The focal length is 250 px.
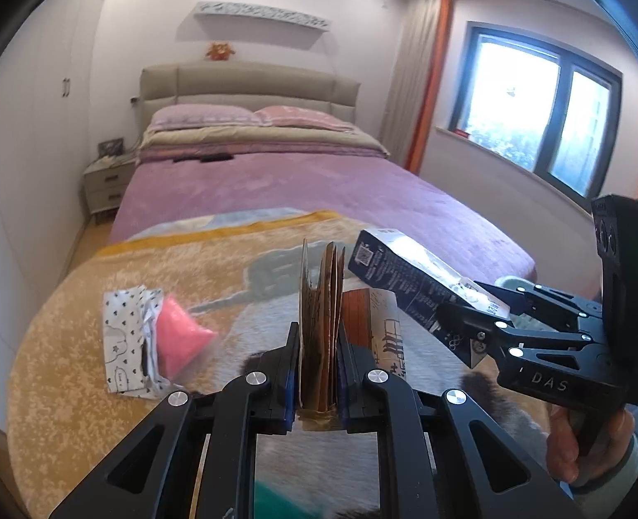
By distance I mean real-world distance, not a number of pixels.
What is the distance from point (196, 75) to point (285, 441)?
2057 millimetres

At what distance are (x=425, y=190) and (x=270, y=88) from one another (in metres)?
1.402

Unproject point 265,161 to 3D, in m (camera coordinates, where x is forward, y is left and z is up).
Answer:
(1.215, 0.273, 0.501)

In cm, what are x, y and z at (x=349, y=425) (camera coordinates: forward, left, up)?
(6.2, -0.9, -4.8)

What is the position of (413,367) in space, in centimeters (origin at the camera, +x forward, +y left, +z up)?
(20.2, -8.4, -9.5)

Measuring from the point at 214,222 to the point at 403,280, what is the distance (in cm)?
25.8

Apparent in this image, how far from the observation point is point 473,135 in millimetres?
1753

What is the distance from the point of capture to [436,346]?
0.729 ft

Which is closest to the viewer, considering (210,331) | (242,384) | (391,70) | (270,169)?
(242,384)

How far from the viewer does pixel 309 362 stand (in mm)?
95

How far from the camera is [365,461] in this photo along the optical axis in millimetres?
133

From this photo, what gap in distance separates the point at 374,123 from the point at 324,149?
128.3 centimetres

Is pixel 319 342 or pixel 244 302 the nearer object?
pixel 319 342

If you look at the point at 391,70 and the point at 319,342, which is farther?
the point at 391,70

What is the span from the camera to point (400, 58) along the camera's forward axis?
6.265 ft

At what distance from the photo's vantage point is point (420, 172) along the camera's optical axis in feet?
7.306

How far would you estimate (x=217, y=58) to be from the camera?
137.1 cm

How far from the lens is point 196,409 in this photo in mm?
62

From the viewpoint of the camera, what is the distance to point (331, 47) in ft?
5.717

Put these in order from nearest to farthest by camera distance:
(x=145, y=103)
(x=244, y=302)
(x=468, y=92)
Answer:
(x=244, y=302), (x=145, y=103), (x=468, y=92)

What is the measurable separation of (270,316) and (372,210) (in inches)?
30.89

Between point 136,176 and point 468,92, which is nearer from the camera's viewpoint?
point 136,176
